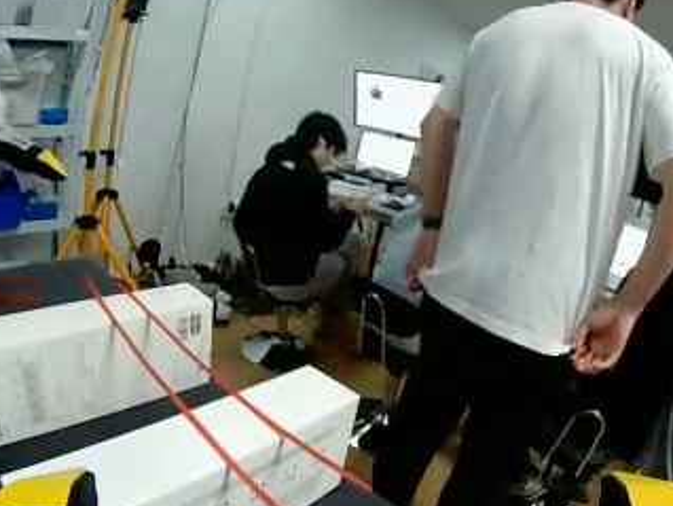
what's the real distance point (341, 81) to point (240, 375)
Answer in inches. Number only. 101
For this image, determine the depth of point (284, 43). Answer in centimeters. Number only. 296
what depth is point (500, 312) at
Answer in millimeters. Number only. 743
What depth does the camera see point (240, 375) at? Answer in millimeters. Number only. 1915
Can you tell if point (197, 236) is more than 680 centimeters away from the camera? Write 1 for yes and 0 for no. 0
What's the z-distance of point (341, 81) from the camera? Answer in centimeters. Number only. 349
